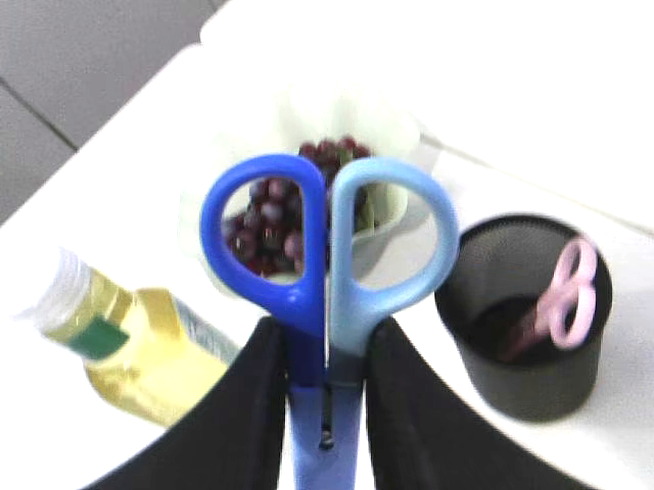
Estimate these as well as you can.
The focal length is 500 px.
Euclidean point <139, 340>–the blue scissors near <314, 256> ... 205 mm
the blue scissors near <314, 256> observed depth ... 102 mm
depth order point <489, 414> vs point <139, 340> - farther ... point <489, 414>
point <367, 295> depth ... 106 mm
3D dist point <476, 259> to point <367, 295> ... 202 mm
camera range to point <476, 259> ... 293 mm
